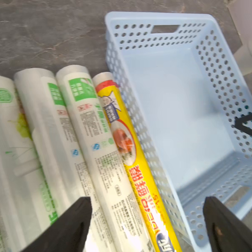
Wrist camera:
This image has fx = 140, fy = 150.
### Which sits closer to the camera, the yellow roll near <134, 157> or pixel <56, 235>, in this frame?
pixel <56, 235>

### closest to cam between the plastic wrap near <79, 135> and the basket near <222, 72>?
the plastic wrap

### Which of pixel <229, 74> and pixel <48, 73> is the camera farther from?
pixel <229, 74>

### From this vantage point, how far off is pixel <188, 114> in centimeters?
30.6 centimetres

